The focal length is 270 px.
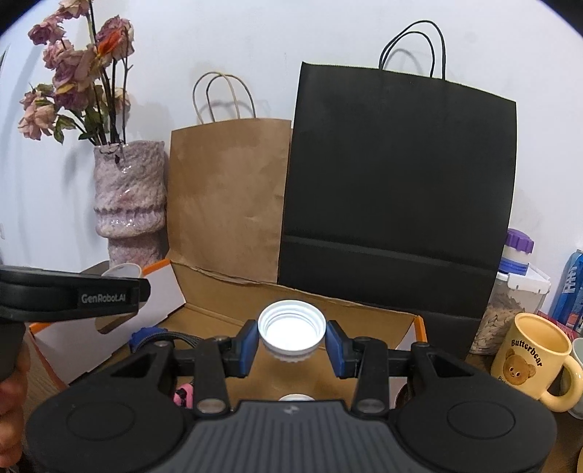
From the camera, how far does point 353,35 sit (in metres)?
0.291

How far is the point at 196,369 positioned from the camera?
7.4cm

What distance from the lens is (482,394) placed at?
5.0 cm

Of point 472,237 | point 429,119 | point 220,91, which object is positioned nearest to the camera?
point 429,119

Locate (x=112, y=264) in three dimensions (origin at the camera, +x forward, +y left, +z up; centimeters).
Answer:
(39.2, 30.9, -0.3)

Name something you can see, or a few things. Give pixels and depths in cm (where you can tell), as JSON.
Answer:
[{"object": "white screw cap", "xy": [292, 329], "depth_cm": 14.8}, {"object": "purple lid", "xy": [519, 241], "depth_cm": 24.0}, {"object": "box", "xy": [233, 291], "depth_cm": 33.5}, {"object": "yellow bear mug", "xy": [532, 360]}]

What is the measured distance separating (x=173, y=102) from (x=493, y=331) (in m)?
0.626

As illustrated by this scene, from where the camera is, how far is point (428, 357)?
78 mm

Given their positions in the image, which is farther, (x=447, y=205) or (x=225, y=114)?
(x=225, y=114)

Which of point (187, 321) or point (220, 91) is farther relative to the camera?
point (220, 91)

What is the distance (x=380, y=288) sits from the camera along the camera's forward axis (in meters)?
0.292

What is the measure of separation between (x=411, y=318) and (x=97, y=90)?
52.0cm

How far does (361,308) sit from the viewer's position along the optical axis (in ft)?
0.922

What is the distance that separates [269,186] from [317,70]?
16.0 cm

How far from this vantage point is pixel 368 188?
0.266 meters

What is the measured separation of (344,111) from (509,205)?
8.19 inches

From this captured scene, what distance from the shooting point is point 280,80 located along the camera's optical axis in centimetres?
34.5

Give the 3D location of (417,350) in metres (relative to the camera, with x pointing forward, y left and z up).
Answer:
(0.086, -0.044, -0.031)
